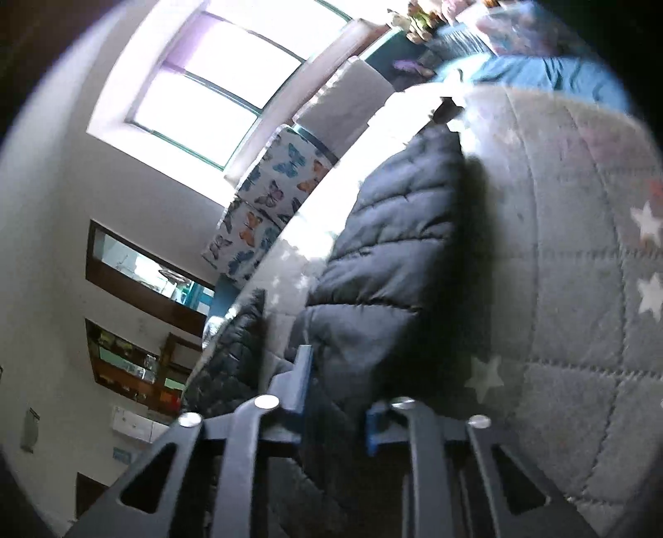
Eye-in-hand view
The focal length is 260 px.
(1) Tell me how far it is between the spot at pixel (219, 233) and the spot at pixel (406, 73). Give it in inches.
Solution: 67.1 in
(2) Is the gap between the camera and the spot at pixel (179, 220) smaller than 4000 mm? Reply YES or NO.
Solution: YES
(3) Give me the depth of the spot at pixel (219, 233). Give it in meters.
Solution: 1.692 m
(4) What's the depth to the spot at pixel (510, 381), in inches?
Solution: 3.2 in
